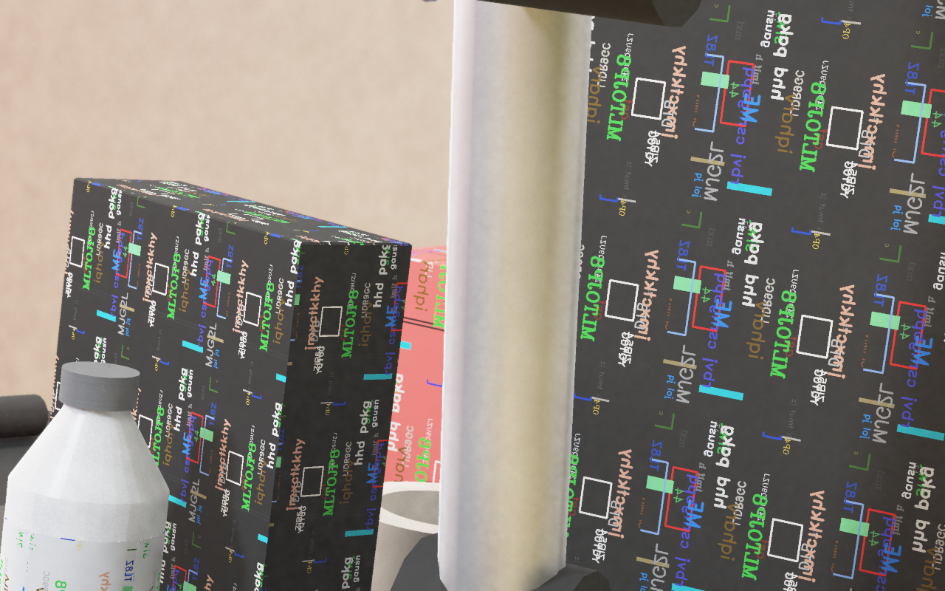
Query: Estimate the camera's range to the bottle @ (86, 493).
Result: 94.4 cm.
Query: Which one's nearer, the surface at (837, 439) or the surface at (458, 503)?
Result: The surface at (458, 503).
Query: Could you check if the surface at (509, 257) is closer to the camera than 36 cm?
Result: No.
Query: distance from camera to the surface at (785, 552)?
Result: 100.0 cm.
